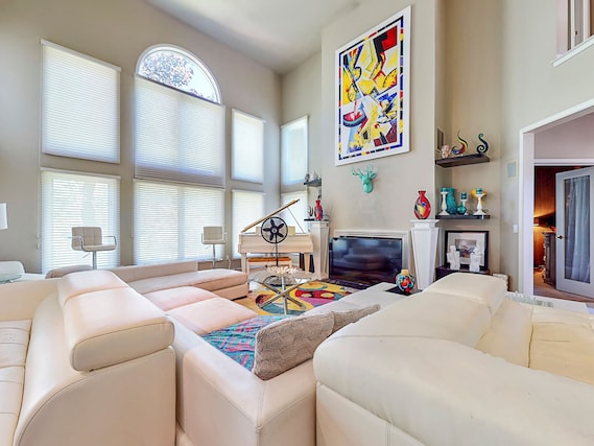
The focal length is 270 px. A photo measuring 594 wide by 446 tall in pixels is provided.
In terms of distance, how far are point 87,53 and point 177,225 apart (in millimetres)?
3040

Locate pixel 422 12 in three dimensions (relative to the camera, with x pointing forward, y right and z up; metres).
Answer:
(4.03, 1.79, 3.04)

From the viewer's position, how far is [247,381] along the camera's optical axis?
3.07 feet

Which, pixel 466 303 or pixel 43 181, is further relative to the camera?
pixel 43 181

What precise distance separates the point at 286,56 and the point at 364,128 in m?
3.05

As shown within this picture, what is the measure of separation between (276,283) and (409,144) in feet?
9.37

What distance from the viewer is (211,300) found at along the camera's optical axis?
2361 mm

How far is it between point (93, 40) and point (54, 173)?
7.31 ft

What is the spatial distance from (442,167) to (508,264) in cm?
160

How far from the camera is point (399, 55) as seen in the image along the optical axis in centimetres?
426

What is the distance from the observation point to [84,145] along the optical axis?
13.6ft

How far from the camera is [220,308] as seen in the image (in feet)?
7.10

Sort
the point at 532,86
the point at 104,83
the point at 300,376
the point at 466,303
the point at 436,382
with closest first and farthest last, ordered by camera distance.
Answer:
the point at 436,382 → the point at 300,376 → the point at 466,303 → the point at 532,86 → the point at 104,83

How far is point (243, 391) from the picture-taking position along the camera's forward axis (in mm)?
890

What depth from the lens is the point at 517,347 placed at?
1184 mm

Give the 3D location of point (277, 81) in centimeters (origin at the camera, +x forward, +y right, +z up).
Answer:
(696, -52, 358)

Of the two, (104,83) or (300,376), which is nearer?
(300,376)

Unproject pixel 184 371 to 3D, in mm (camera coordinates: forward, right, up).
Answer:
(1145, -481, -628)

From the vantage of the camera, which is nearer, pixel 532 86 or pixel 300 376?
pixel 300 376

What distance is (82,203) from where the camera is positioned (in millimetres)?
4105

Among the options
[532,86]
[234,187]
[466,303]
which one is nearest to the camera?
[466,303]

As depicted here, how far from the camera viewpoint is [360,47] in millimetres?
4710

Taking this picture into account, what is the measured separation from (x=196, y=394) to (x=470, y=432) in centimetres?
94
